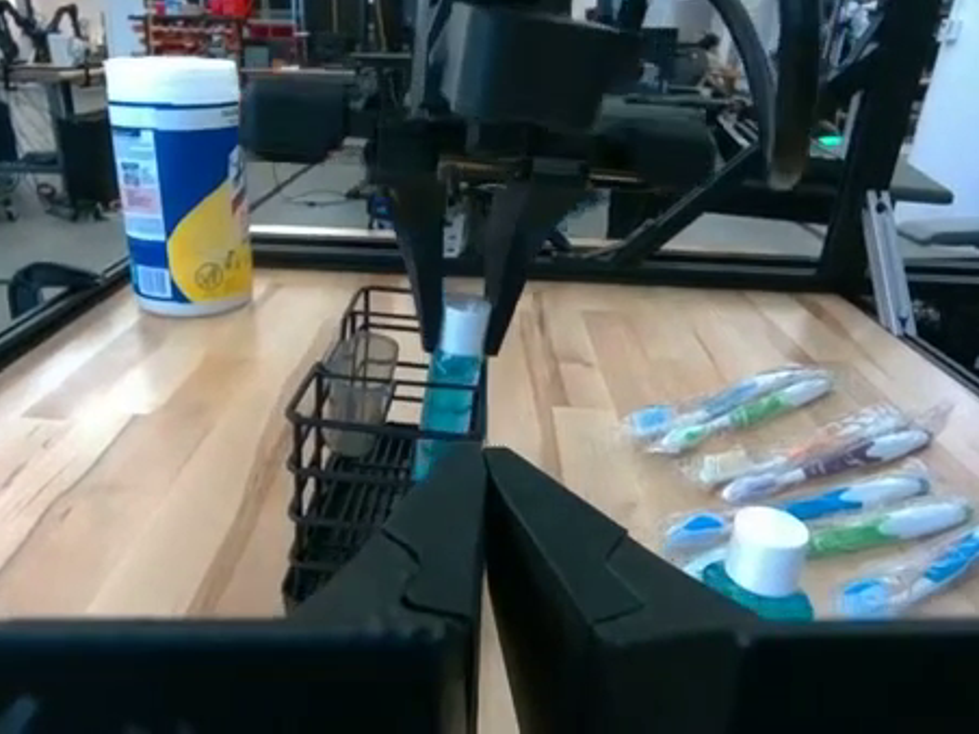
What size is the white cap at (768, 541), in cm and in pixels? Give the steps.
Real size ~ 3.0 cm
Endpoints: (757, 594), (776, 510)
Size in the image = sqrt((776 - 757)**2 + (594 - 510)**2) = 86 px
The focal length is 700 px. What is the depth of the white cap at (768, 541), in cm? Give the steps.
Distance = focal length * real size / size in the image = 700 * 3.0 / 86 = 24.4 cm
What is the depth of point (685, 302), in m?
0.705
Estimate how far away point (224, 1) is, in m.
3.819
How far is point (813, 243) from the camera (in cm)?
81.2
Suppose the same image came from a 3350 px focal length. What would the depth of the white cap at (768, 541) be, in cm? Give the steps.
Distance = focal length * real size / size in the image = 3350 * 3.0 / 86 = 116.9 cm
